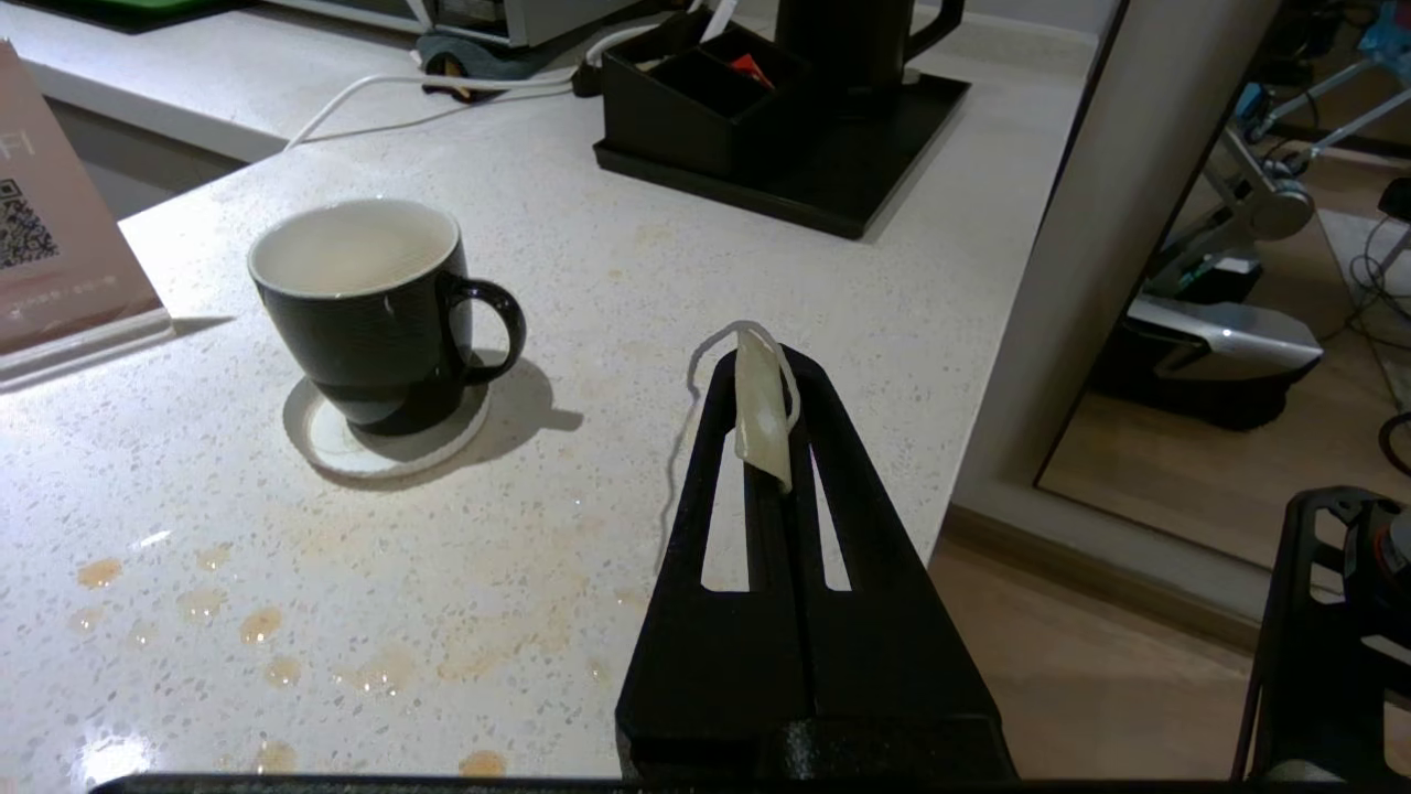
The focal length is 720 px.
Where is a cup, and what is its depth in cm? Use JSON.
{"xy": [359, 263], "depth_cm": 33.4}
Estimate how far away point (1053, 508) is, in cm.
127.9
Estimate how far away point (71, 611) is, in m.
0.29
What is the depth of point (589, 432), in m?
0.37
